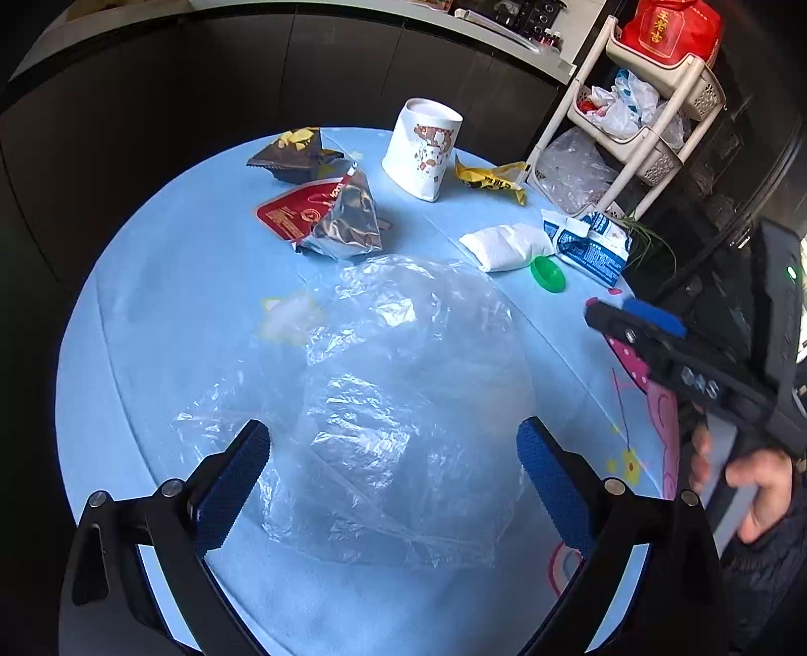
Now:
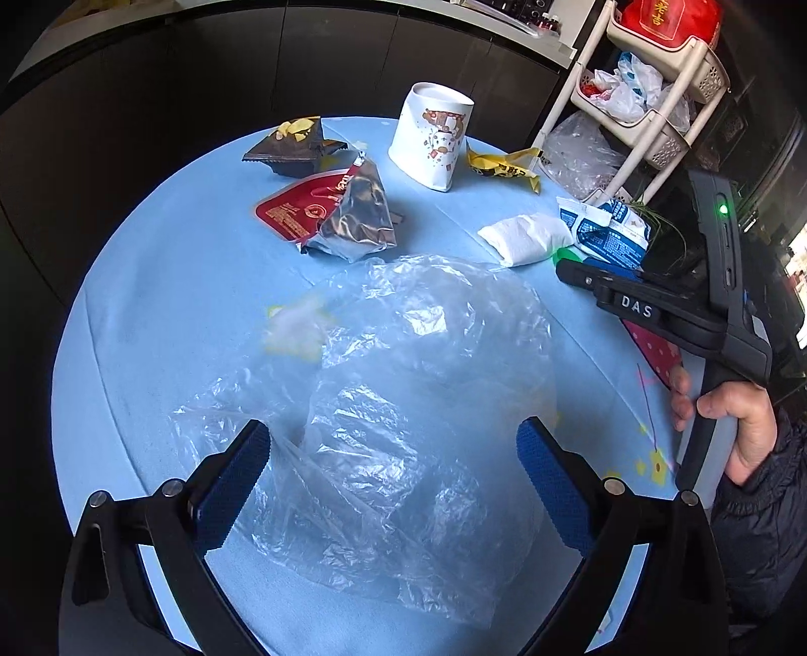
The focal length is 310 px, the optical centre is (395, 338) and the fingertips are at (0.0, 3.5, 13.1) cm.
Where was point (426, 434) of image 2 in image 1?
[408, 408]
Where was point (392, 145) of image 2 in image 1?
[386, 156]
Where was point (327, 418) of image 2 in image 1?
[320, 408]
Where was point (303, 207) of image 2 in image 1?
[299, 211]
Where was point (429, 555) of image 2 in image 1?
[426, 520]
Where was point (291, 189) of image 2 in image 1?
[290, 194]
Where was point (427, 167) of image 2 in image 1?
[417, 178]
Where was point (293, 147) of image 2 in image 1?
[293, 155]
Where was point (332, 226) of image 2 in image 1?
[323, 229]
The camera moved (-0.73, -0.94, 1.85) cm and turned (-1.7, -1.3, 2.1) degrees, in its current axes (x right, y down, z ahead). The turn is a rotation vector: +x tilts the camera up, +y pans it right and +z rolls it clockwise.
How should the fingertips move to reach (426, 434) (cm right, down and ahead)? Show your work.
Match in image 1: (408, 408)
Lens distortion: too large to triangulate
Estimated depth ~ 13.8 cm
Right of the camera = (x - centre x) * depth / focal length = (426 - 395) * 13.8 / 310 = 1.4 cm
Down from the camera = (y - centre y) * depth / focal length = (434 - 338) * 13.8 / 310 = 4.3 cm
Offset = (right, down, depth) - fingertips = (1.4, 4.3, 13.8) - (0.0, 3.5, 13.1) = (1.4, 0.8, 0.7) cm
Would closing now pinch that exact spot? maybe
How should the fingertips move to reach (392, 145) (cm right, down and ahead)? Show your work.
Match in image 1: (386, 156)
Lens distortion: too large to triangulate
Estimated depth ~ 25.2 cm
Right of the camera ~ -0.2 cm
Down from the camera ~ -18.2 cm
Offset = (right, down, depth) - fingertips = (-0.2, -18.2, 25.2) - (0.0, 3.5, 13.1) = (-0.2, -21.7, 12.1) cm
Would closing now pinch that exact spot? no
